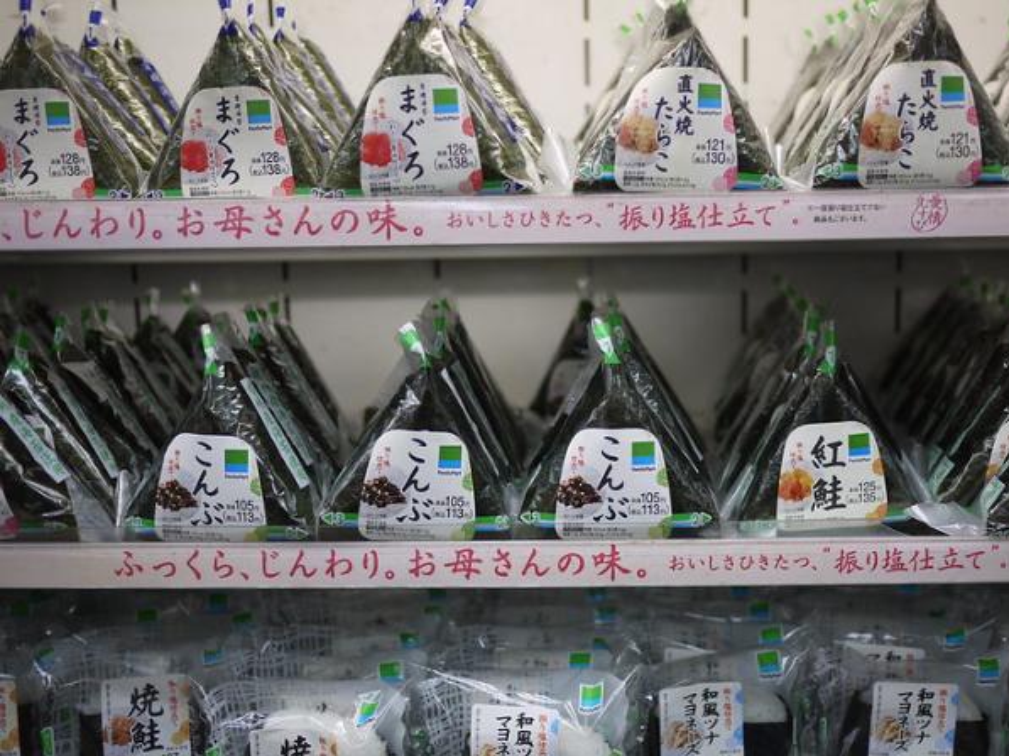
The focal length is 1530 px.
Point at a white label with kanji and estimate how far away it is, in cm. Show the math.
Pixel: (920, 129)
Edges: (905, 186), (938, 61)
Apparent size = √((938 - 905)² + (186 - 61)²) = 129 px
Physical size ≈ 6.6 cm
Depth = focal length · physical size / apparent size = 1530 · 6.6 / 129 = 78.3 cm
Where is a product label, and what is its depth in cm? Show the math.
Pixel: (676, 134)
Edges: (653, 190), (705, 70)
Apparent size = √((705 - 653)² + (190 - 70)²) = 131 px
Physical size ≈ 6.7 cm
Depth = focal length · physical size / apparent size = 1530 · 6.7 / 131 = 78.3 cm
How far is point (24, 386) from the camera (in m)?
0.818
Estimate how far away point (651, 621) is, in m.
0.897
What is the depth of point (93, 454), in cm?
82.4
